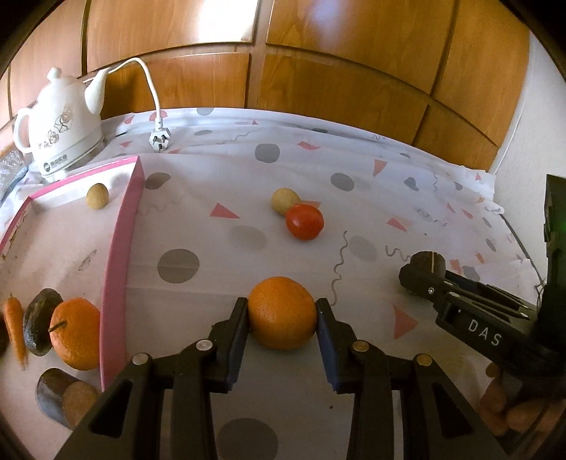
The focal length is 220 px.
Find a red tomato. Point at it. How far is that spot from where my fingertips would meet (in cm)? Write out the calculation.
Where the fingertips would meet: at (280, 303), depth ≈ 13.1 cm
Red tomato: at (303, 219), depth ≈ 16.6 cm
Forward = object depth - fingertip depth = 16.6 - 13.1 = 3.5 cm
Right of the fingertips ≈ 1.8 cm
Down from the fingertips ≈ -5.5 cm
Total distance = √(forward² + right² + down²) = √(3.5² + 1.8² + (-5.5)²) = 6.8 cm
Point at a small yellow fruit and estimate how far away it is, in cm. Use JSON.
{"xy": [283, 198], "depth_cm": 18.3}
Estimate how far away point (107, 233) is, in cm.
14.2
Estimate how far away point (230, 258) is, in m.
0.15
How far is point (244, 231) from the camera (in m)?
0.17
